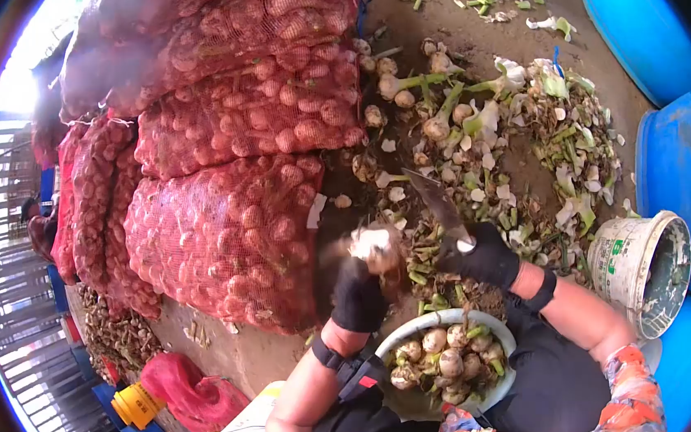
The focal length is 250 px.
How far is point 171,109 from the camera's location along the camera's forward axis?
470 millimetres

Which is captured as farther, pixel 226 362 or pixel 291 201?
pixel 226 362

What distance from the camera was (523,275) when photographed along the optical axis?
24.9 cm

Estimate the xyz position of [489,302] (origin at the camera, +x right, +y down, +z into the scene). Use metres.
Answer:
(0.327, 0.193, 0.483)

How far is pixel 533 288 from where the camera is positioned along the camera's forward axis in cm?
23.9

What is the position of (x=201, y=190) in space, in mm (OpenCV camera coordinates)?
(-316, -61, 489)

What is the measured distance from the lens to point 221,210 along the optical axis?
458 mm

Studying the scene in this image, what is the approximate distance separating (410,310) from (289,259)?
0.296 meters

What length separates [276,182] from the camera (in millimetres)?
476

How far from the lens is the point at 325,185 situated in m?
0.577

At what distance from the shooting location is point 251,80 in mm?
446

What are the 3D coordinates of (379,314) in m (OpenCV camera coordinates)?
(0.041, 0.117, 0.283)

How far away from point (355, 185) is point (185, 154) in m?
0.419

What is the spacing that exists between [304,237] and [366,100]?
331 mm

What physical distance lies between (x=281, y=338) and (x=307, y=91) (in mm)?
612

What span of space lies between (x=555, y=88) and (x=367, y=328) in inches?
23.79

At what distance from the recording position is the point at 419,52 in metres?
0.505

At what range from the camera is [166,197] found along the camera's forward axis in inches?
20.40

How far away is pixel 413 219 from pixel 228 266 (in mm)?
384
